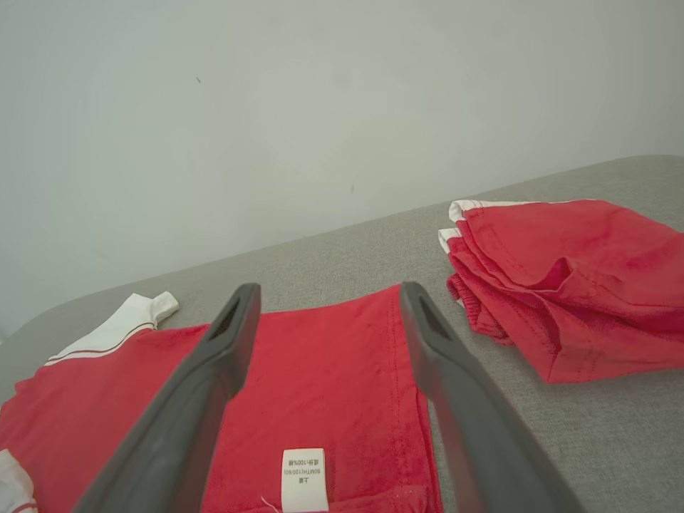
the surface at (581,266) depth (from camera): 19 cm
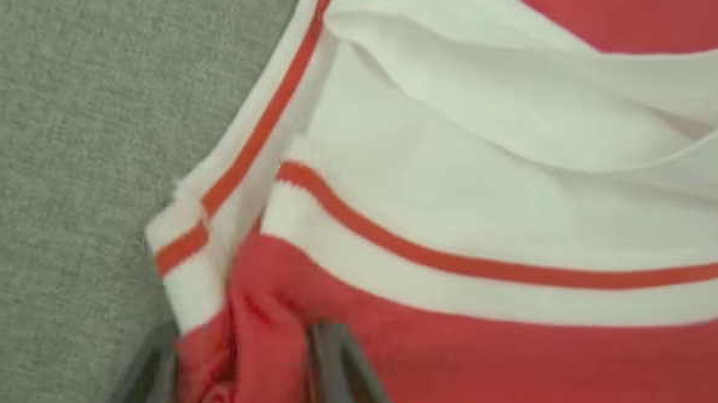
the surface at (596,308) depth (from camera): 14 cm
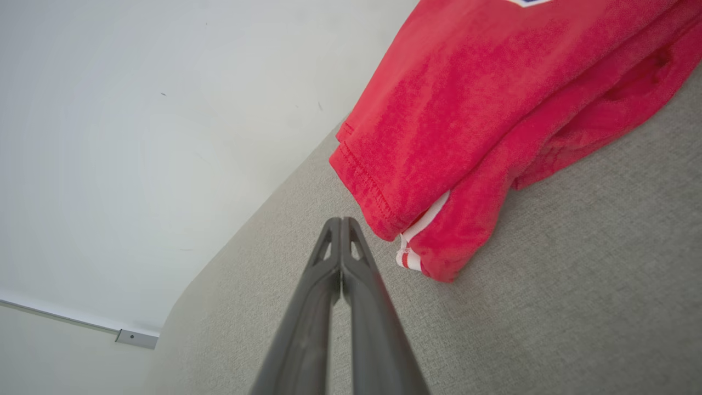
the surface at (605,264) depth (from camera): 12 cm
